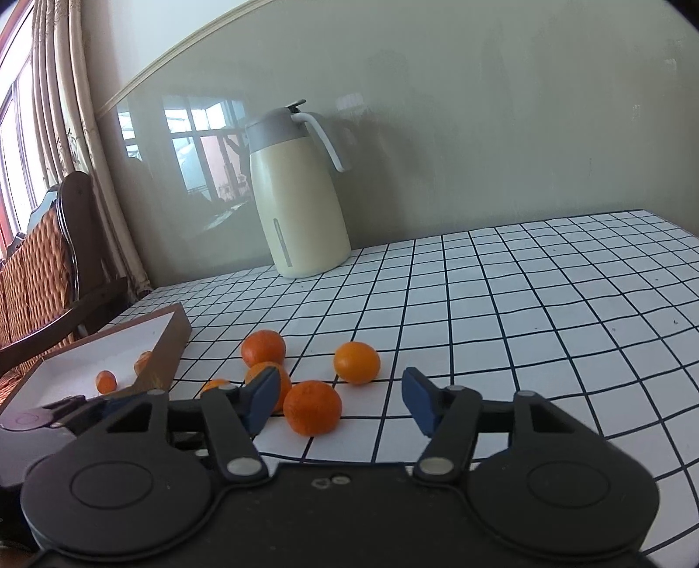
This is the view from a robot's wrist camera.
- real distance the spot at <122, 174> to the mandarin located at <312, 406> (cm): 85
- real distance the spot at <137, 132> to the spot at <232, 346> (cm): 66
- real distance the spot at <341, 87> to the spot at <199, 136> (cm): 32
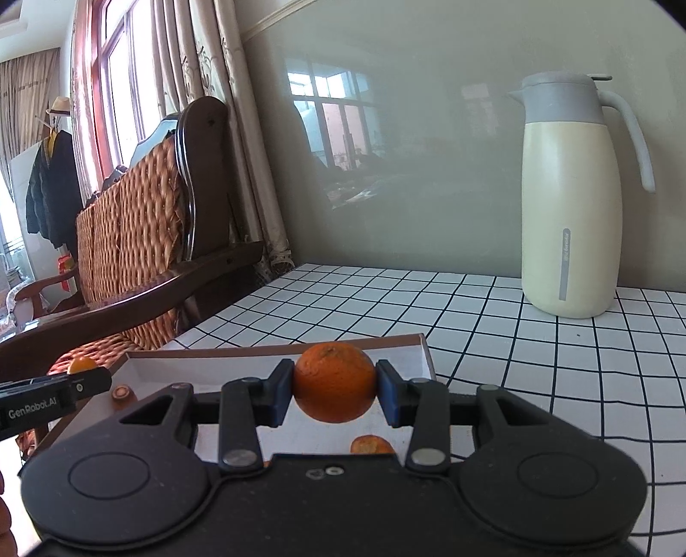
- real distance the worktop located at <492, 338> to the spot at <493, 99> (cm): 33
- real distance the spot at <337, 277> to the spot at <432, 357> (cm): 28
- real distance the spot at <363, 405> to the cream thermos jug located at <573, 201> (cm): 29
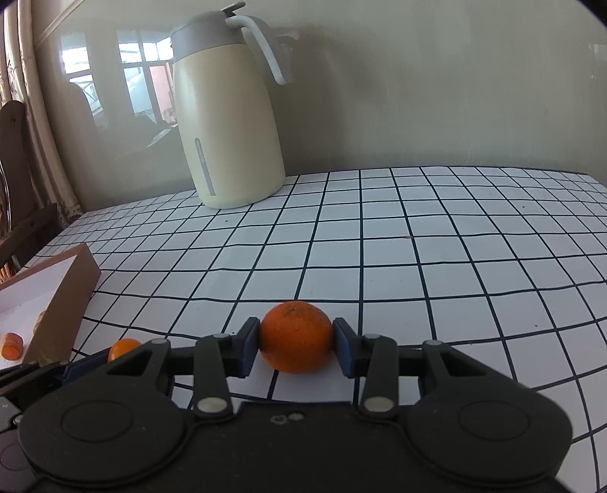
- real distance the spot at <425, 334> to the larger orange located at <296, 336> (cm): 9
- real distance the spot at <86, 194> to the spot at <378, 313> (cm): 76
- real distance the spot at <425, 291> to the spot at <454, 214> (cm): 13
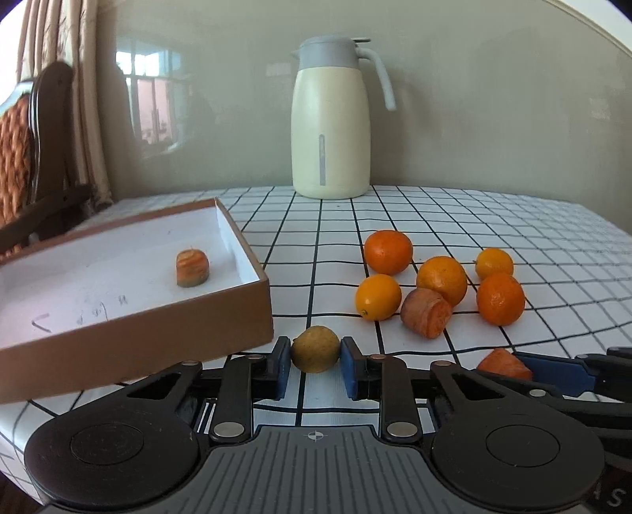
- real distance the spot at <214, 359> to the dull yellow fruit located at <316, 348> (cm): 7
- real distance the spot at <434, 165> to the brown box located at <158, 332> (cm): 57
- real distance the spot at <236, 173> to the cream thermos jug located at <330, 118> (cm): 26
